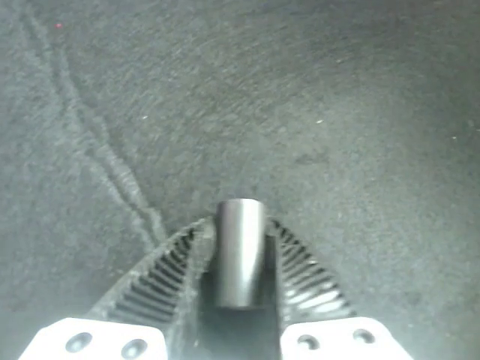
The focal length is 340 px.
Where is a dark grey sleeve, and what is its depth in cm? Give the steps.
Position in the image: (240, 262)
Opposite edges: (240, 308), (241, 199)
Apparent span = sqrt((241 - 240)^2 + (308 - 199)^2) = 109 px
Physical span ≈ 3.3 cm
Distance from the camera = focal length * physical span / apparent span = 340 * 3.3 / 109 = 10.3 cm
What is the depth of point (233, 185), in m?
0.125
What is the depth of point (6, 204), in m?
0.116
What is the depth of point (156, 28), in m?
0.147
